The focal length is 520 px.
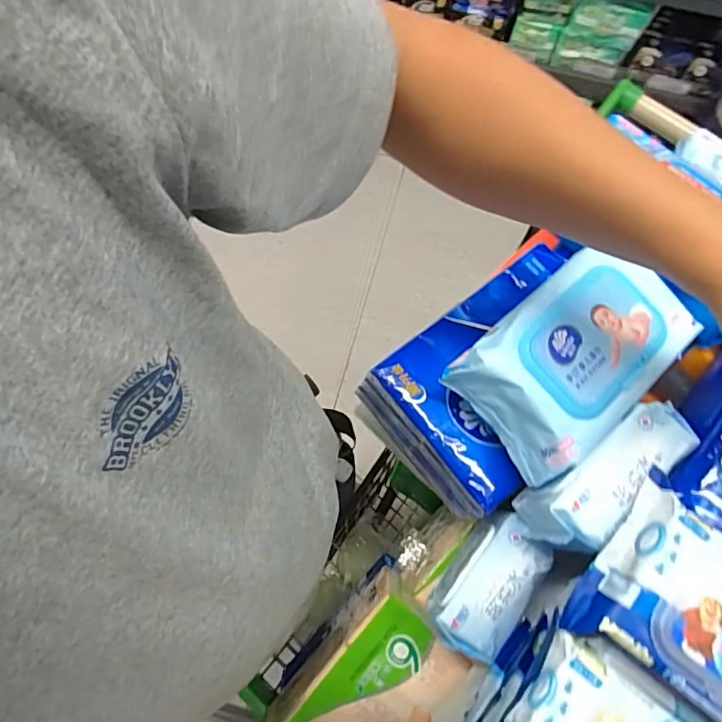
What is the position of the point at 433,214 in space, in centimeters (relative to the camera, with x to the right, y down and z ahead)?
(21.6, -43.4, 154.8)

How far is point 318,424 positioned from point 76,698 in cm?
23.7

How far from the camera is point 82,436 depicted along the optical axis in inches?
7.30

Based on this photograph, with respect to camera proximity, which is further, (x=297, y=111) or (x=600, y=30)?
(x=600, y=30)

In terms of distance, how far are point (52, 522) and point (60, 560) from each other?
0.078 ft

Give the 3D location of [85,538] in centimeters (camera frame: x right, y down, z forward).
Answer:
(-10.5, 6.8, 20.0)

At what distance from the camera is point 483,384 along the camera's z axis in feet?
1.232

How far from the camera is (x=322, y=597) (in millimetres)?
847

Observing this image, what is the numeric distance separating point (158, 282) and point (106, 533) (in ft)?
0.326

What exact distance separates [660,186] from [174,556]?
29.5 centimetres

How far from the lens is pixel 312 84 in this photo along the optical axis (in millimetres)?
221

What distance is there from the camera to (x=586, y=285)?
0.388 meters

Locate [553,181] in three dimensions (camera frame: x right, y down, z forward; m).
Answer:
(0.102, -0.095, 0.277)

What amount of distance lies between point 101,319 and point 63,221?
1.37 inches

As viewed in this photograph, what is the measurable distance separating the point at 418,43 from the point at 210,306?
0.591 feet

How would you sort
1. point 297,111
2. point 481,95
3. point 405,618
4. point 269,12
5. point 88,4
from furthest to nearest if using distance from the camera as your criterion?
point 405,618 > point 481,95 > point 297,111 > point 269,12 > point 88,4

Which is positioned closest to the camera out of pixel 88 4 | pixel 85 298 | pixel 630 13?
pixel 88 4

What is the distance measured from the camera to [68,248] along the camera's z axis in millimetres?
159

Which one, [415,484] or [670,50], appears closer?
[415,484]

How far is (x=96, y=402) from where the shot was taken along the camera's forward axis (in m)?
0.185

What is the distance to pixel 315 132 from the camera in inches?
9.26

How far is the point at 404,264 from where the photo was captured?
1574mm

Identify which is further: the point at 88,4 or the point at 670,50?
the point at 670,50
